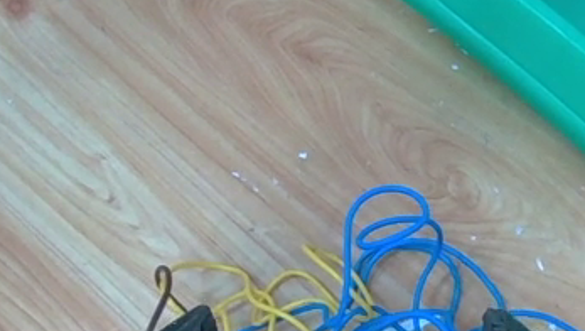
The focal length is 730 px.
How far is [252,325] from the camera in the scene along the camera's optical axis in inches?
10.10

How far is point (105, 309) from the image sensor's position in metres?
0.27

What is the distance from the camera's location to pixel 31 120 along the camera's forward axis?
305mm

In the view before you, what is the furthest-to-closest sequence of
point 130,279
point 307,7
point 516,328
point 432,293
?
point 307,7
point 130,279
point 432,293
point 516,328

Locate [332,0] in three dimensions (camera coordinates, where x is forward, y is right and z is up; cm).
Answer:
(29.6, 1.7, 6.5)

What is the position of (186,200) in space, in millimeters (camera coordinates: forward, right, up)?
(279, -39, -14)

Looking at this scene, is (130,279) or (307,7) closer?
(130,279)

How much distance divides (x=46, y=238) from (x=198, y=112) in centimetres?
7.5

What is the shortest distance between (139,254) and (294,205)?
0.06 meters

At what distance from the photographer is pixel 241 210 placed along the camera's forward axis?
27.3cm

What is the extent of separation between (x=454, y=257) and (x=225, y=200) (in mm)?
88

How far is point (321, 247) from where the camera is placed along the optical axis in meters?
0.26

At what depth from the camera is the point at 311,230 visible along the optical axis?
0.870ft

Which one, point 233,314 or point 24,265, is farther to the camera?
point 24,265

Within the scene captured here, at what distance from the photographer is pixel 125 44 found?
30.8 centimetres

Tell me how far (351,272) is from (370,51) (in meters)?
0.09

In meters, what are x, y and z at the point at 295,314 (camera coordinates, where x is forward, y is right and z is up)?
(0.246, 0.002, -0.051)

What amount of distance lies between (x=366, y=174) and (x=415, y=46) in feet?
0.18

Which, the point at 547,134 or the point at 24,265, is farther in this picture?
the point at 24,265

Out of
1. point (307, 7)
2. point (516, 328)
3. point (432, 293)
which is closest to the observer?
point (516, 328)

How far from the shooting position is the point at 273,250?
265mm

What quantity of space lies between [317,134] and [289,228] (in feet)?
0.12

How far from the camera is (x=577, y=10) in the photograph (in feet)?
0.89
